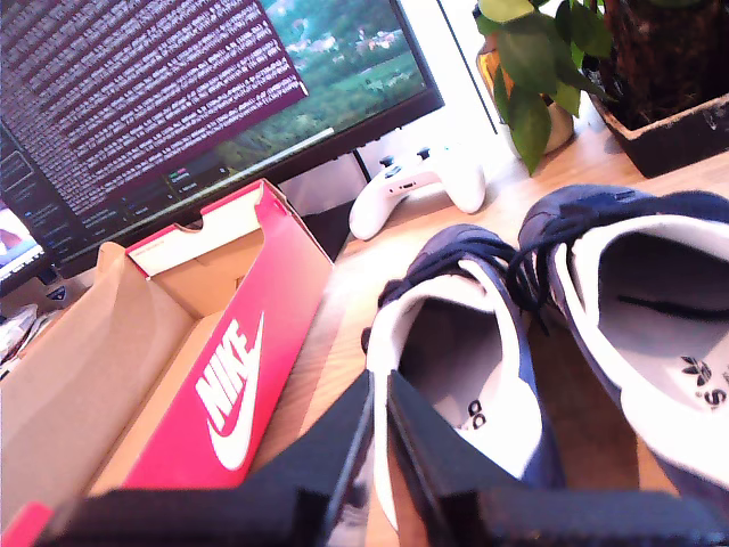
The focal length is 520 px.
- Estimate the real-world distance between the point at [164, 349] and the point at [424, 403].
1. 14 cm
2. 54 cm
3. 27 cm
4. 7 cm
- 2. 54 cm
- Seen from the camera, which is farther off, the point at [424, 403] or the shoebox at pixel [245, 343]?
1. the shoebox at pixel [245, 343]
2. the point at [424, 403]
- 1. the shoebox at pixel [245, 343]
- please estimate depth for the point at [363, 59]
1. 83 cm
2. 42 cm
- 2. 42 cm
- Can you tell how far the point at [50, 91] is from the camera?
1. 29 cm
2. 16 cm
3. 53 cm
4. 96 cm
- 3. 53 cm
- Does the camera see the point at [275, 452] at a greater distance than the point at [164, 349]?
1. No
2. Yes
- 1. No
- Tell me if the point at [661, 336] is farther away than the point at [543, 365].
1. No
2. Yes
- 1. No
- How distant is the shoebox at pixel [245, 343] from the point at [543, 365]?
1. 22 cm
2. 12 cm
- 1. 22 cm
